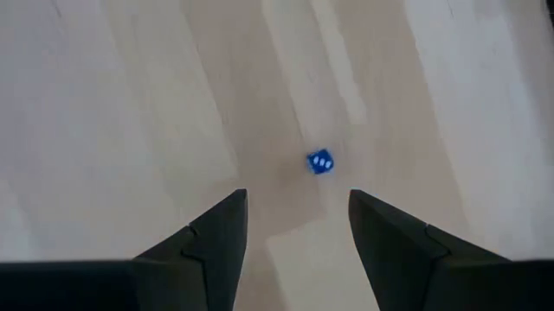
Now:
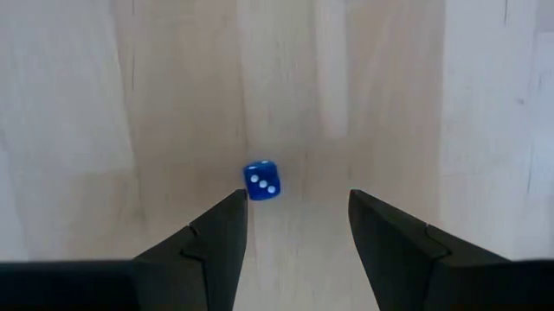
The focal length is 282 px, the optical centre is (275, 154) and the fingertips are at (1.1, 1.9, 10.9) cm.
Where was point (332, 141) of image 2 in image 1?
[358, 126]
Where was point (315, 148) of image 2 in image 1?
[348, 134]
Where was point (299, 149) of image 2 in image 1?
[338, 137]
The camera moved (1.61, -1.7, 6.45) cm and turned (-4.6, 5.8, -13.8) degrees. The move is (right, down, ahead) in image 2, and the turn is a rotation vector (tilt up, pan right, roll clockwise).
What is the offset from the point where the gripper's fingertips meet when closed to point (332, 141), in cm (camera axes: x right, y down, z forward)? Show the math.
Match in image 1: (358, 126)
Lens distortion: small
With the camera's turn undone = (358, 126) rotated by (4.6, -5.8, 13.8) degrees = (335, 121)
Shift in y = 121 − 141 = -20 px
Pixels from centre = 121 − 154 = -33 px
Depth = (focal length × move down − pixels from centre × move ahead) / shift = (282 × (-1.7) − (-33) × 6.45) / (-20) = (-479.4 − (-212.85)) / (-20) = -266.55 / (-20) = 13.3 cm
Right of the camera = (x − centre x) × depth / focal length = (332 − 275) × 13.3 / 282 = 2.7 cm
Down from the camera = (y − centre y) × depth / focal length = (141 − 154) × 13.3 / 282 = -0.6 cm
From the fingertips = (right, down, depth) − fingertips = (2.7, -0.6, 13.3) − (1.1, 1.9, 10.9) = (1.6, -2.5, 2.4) cm
Between the fingers? no
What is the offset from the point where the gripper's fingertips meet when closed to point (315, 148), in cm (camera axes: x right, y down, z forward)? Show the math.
Match in image 1: (348, 134)
Lens distortion: small
With the camera's turn undone = (348, 134) rotated by (4.6, -5.8, 13.8) degrees = (324, 126)
Shift in y = 126 − 148 = -22 px
Pixels from centre = 126 − 154 = -28 px
Depth = (focal length × move down − pixels from centre × move ahead) / shift = (282 × (-1.7) − (-28) × 6.45) / (-22) = (-479.4 − (-180.6)) / (-22) = -298.8 / (-22) = 13.6 cm
Right of the camera = (x − centre x) × depth / focal length = (315 − 275) × 13.6 / 282 = 1.9 cm
Down from the camera = (y − centre y) × depth / focal length = (148 − 154) × 13.6 / 282 = -0.3 cm
From the fingertips = (right, down, depth) − fingertips = (1.9, -0.3, 13.6) − (1.1, 1.9, 10.9) = (0.8, -2.2, 2.7) cm
Between the fingers? no
